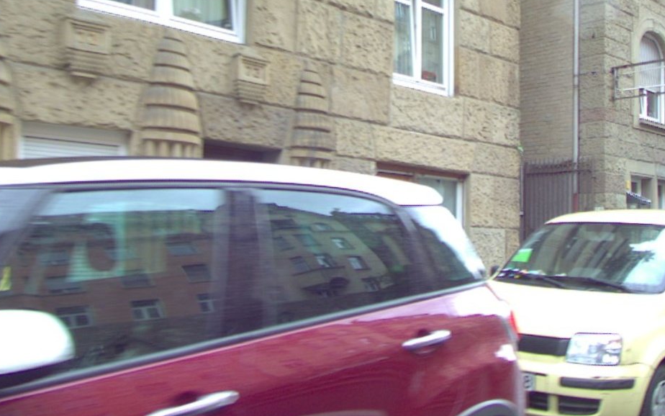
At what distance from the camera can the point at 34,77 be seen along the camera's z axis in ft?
20.0

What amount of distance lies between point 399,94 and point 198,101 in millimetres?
3229

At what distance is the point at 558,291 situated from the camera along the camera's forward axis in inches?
201

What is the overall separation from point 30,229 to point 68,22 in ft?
16.5

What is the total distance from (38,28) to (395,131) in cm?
476

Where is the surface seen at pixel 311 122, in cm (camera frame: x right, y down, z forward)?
(-25, -94, 822)

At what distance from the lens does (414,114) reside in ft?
31.9

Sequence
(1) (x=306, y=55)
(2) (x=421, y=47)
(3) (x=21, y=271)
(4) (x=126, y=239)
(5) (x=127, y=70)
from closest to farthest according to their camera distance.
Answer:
(4) (x=126, y=239)
(3) (x=21, y=271)
(5) (x=127, y=70)
(1) (x=306, y=55)
(2) (x=421, y=47)

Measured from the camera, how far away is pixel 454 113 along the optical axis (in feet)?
33.8

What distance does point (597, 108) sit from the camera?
13.8 metres

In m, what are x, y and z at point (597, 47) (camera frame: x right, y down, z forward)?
(5.00, -2.93, 13.81)

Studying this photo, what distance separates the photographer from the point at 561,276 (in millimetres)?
5392

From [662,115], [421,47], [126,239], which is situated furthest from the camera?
[662,115]

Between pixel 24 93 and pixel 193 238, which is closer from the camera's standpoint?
pixel 193 238

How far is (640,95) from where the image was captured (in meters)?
14.5

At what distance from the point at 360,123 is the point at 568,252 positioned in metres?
3.34

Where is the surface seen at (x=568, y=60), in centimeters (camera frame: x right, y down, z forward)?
(458, -278, 1424)

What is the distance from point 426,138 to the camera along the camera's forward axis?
388 inches

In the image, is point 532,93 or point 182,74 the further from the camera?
point 532,93

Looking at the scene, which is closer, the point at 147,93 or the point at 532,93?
the point at 147,93

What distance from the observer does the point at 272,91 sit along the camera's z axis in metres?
8.00

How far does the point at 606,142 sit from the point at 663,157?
227 cm

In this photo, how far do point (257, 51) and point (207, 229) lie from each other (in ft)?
19.5
